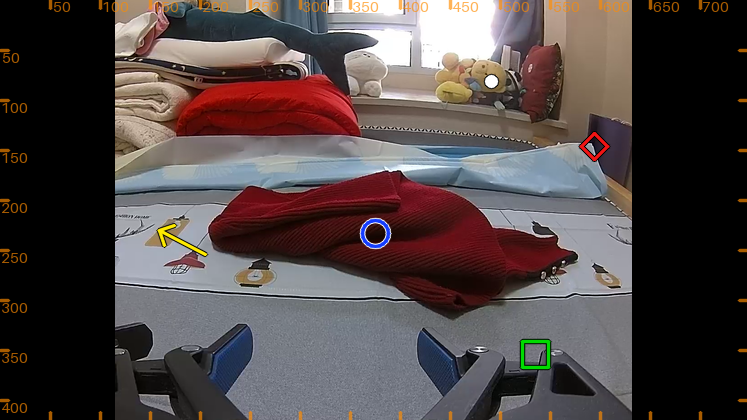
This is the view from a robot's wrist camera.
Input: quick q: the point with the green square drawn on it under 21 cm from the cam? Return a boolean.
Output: False
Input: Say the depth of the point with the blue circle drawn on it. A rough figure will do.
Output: Close to 51 cm.
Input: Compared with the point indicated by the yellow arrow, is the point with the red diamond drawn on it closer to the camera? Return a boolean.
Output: False
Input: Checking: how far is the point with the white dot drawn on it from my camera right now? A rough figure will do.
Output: Maybe 146 cm.
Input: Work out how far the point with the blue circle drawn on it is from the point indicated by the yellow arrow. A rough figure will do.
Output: roughly 46 cm
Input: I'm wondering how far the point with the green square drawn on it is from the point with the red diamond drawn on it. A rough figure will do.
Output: Looks like 121 cm.
